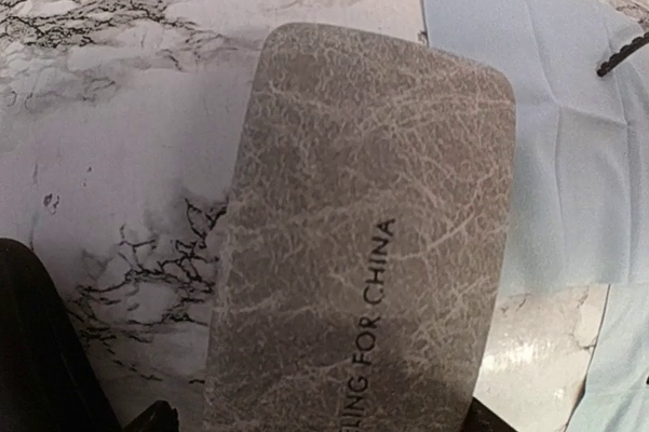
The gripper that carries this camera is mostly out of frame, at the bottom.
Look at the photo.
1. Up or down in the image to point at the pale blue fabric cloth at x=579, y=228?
up
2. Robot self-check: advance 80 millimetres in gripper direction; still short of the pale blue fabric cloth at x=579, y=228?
nope
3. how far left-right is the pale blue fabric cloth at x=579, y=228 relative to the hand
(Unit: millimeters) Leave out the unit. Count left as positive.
-102
